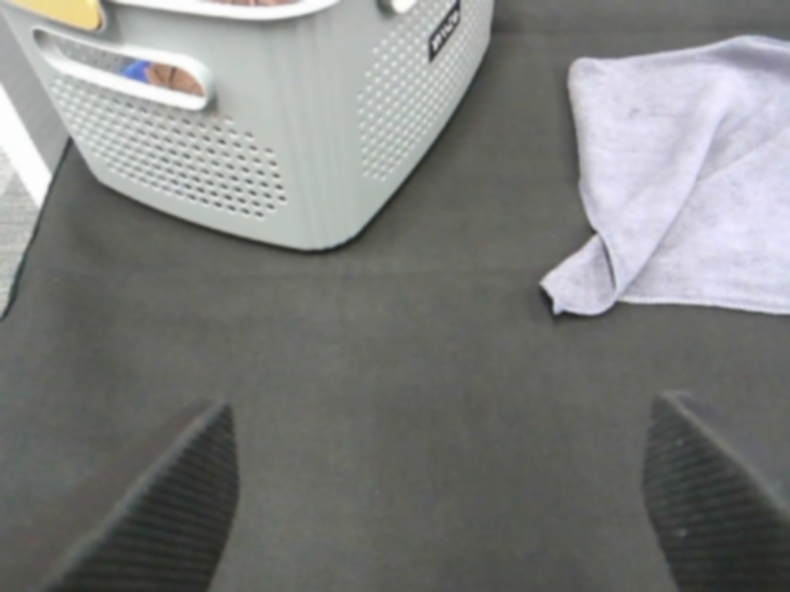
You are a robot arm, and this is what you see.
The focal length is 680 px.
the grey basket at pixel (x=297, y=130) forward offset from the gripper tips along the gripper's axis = 297 mm
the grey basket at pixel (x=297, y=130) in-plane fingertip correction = left 78 mm, then up 5 mm
